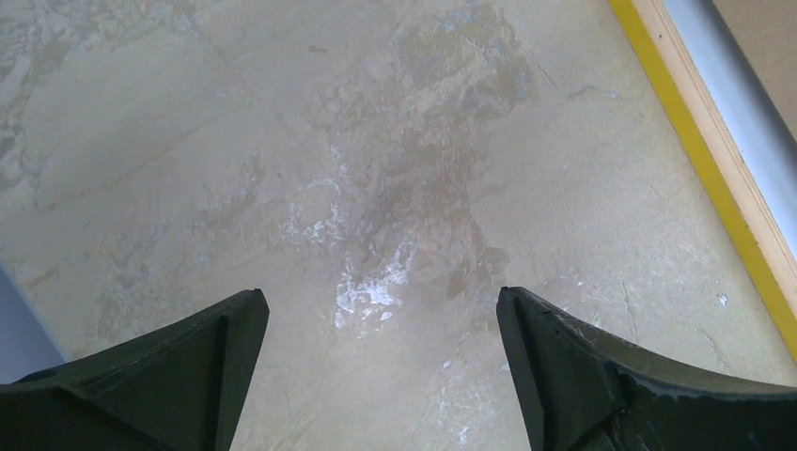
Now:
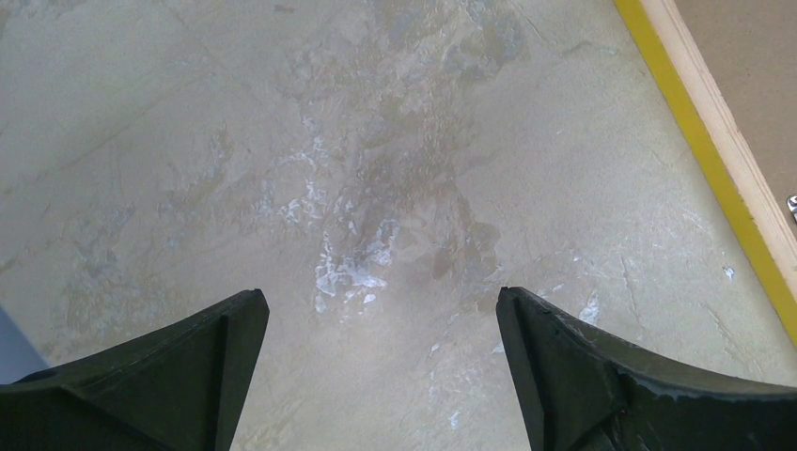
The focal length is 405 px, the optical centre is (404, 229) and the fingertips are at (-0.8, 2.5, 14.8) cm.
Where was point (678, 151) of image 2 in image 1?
[675, 186]
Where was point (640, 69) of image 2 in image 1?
[639, 112]
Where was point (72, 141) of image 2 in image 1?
[116, 162]
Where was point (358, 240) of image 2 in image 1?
[377, 260]
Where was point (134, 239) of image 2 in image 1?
[167, 253]
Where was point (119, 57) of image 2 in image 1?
[165, 88]
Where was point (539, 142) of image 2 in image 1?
[546, 175]
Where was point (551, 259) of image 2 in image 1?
[557, 283]
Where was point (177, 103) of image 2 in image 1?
[215, 130]
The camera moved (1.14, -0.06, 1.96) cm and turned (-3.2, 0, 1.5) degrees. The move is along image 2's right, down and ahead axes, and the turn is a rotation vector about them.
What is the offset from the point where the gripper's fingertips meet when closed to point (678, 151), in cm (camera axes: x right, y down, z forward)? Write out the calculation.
Match in image 1: (675, 186)
Lens distortion: small
Corrected for the turn = (675, 186) rotated by (3.2, 0, -1.5) degrees = (676, 156)
Parallax in y = 156 - 151 = 5 px, too small to triangulate
Depth by eye ≈ 23.3 cm
Right of the camera ≈ 16.0 cm
Down from the camera ≈ -4.5 cm
Offset = (right, down, depth) - fingertips = (16.0, -4.5, 23.3) - (-0.8, 2.5, 14.8) = (16.8, -7.0, 8.5) cm
Would closing now pinch that exact spot? no
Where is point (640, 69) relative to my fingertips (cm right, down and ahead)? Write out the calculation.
Match in image 1: (639, 112)
Lens distortion: small
Corrected for the turn = (639, 112) rotated by (3.2, 0, -1.5) degrees = (640, 81)
Parallax in y = 81 - 69 = 12 px
Pixels from centre = 81 - 229 = -148 px
Depth = (focal length · move down - pixels from centre · move ahead) / parallax = (405 · (-0.06) - (-148) · 1.96) / 12 = (-24.3 - (-290.08)) / 12 = 265.78 / 12 = 22.1 cm
Right of the camera ≈ 13.0 cm
Down from the camera ≈ -8.9 cm
Offset = (right, down, depth) - fingertips = (13.0, -8.9, 22.1) - (-0.8, 2.5, 14.8) = (13.8, -11.4, 7.3) cm
Would closing now pinch that exact spot? no
